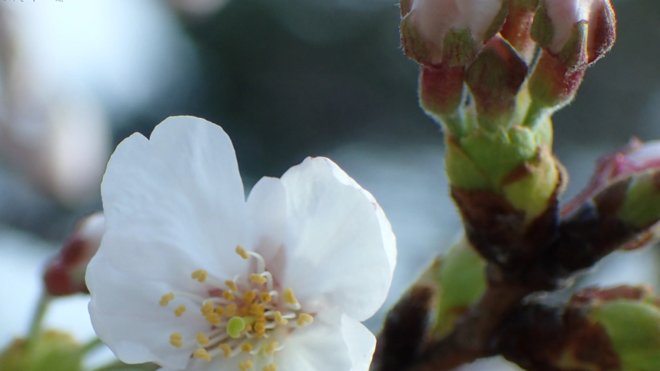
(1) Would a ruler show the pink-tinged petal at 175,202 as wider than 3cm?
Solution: no
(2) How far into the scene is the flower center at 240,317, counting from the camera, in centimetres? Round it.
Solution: The flower center at 240,317 sits about 13cm away.
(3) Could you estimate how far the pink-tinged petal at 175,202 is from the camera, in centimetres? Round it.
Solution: It's roughly 12cm from the lens.
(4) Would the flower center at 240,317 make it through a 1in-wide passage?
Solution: yes
